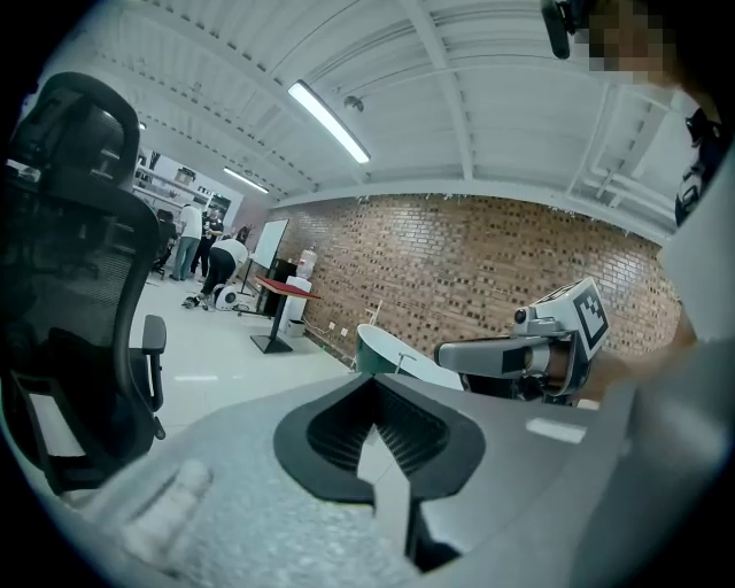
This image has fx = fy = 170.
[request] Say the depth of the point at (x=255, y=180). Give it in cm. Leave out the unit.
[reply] 357.0
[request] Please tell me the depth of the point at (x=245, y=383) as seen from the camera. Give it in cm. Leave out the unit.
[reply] 109.6
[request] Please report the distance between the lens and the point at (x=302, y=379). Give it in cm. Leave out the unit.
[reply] 148.9
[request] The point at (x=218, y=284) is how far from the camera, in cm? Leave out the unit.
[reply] 215.4
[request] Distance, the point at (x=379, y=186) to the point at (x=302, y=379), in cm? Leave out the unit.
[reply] 275.7
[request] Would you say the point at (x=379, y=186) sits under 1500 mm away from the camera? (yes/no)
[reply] No
